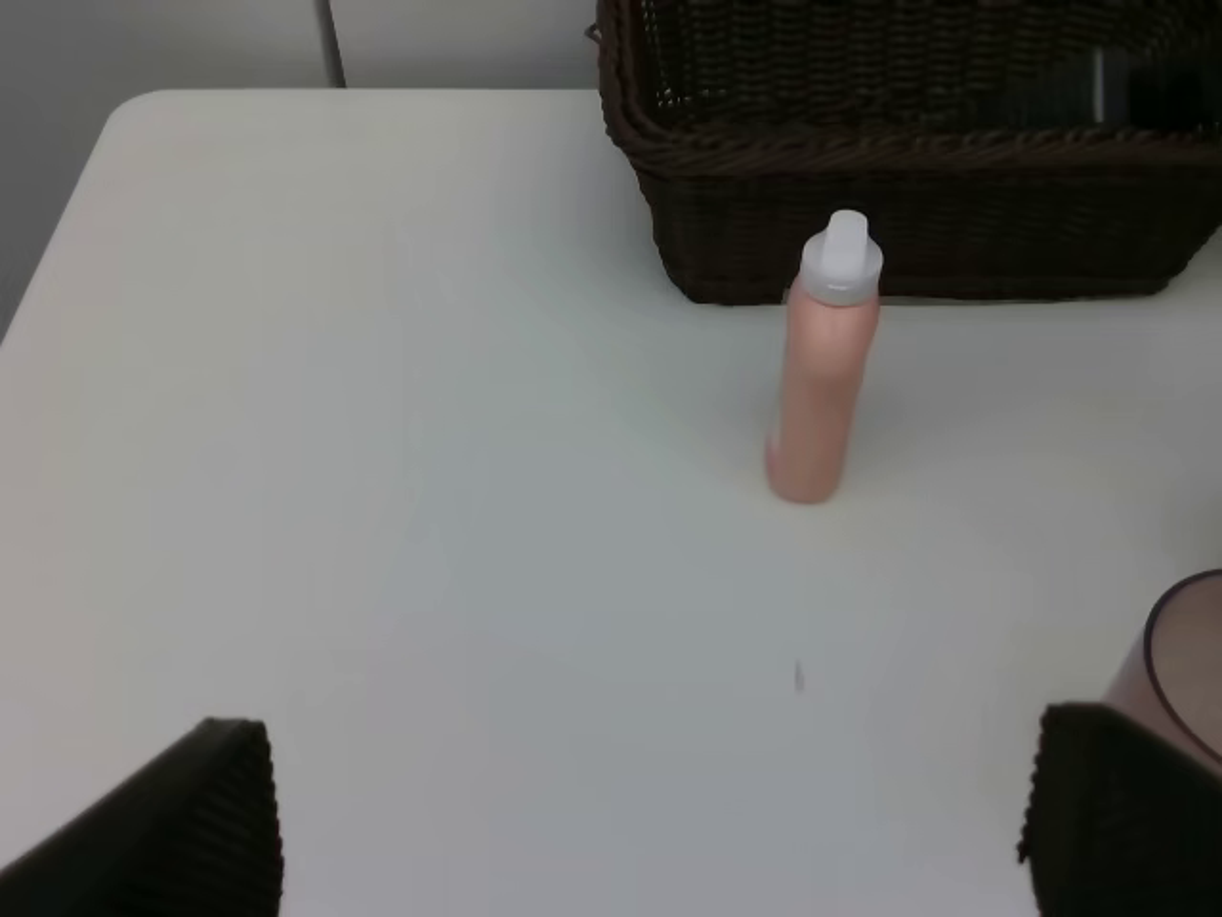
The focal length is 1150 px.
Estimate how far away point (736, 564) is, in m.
0.45
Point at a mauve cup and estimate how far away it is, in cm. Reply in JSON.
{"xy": [1152, 677], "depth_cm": 29.7}
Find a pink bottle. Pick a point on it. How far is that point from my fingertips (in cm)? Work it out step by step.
Where the fingertips would meet: at (652, 747), depth ≈ 12.4 cm
Pink bottle: at (833, 295), depth ≈ 39.2 cm
Forward = object depth − fingertip depth = 39.2 − 12.4 = 26.8 cm
Right of the fingertips ≈ 6.8 cm
Down from the fingertips ≈ -8.8 cm
Total distance = √(forward² + right² + down²) = √(26.8² + 6.8² + (-8.8)²) = 29.0 cm
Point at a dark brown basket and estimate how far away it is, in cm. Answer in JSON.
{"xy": [760, 115], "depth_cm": 62.3}
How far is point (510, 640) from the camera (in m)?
0.42
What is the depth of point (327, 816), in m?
0.38
